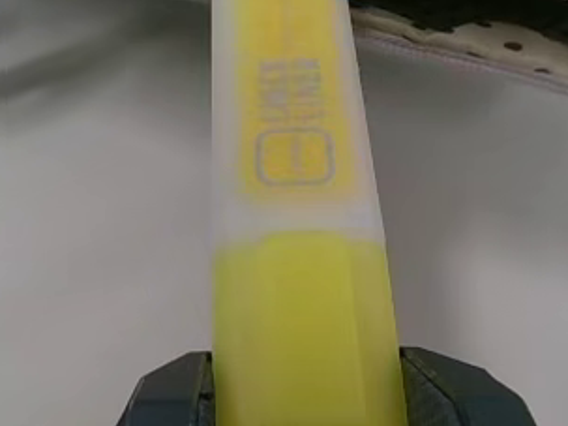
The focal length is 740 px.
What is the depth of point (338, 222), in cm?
10.1
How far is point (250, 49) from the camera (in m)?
0.120
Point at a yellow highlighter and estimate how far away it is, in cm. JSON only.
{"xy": [306, 346], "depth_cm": 9.2}
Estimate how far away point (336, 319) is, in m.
0.094
